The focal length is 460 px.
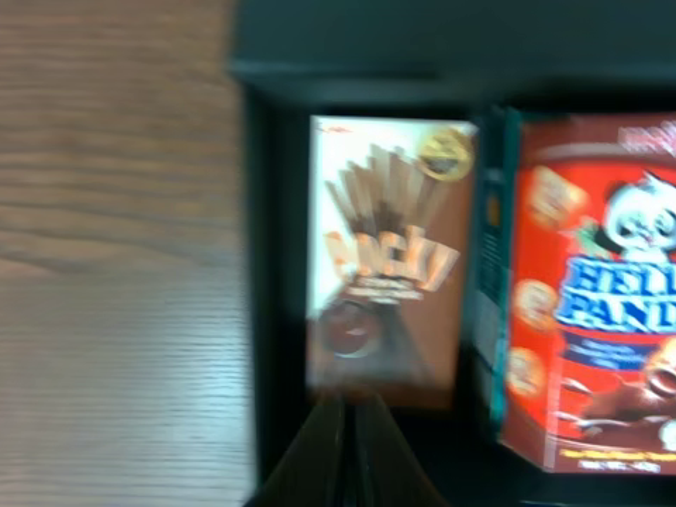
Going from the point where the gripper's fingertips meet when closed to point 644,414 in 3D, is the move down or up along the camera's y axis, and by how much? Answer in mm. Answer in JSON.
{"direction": "down", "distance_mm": 29}

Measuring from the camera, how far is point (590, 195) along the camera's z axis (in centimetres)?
16.2

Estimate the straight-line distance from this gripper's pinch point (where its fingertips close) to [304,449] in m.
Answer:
0.03

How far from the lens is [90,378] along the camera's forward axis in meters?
0.28

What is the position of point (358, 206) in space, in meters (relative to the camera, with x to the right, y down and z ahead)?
(0.010, -0.023, 0.226)

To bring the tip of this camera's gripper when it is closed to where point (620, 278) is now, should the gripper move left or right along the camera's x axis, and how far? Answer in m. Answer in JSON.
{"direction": "right", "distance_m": 0.103}

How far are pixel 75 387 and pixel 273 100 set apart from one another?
0.21 meters

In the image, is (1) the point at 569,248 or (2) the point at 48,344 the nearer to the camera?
(1) the point at 569,248

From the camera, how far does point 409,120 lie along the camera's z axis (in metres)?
0.22

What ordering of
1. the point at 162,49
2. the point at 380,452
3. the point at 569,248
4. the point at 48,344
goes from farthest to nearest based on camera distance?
1. the point at 48,344
2. the point at 162,49
3. the point at 569,248
4. the point at 380,452

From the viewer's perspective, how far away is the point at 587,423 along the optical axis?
0.18 metres

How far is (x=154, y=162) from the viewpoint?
0.25m

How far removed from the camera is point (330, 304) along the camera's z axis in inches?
9.27

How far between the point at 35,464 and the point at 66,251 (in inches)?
5.50

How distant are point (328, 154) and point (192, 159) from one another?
81 millimetres

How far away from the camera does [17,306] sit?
0.887 ft

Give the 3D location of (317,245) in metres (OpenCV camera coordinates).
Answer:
(-0.010, -0.004, 0.231)

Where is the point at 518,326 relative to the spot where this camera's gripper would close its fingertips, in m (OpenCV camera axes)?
(0.074, -0.004, 0.093)

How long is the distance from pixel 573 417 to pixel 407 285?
9.3cm

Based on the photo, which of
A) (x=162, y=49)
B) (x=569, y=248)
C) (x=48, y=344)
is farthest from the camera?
(x=48, y=344)

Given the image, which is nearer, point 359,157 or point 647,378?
point 647,378

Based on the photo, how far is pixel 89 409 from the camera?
0.28m

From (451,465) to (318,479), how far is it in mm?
190

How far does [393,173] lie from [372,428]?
0.16 m

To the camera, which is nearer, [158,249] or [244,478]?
[158,249]

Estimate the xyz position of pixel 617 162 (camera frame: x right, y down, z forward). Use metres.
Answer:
(0.099, -0.032, 0.159)

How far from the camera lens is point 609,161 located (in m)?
0.16
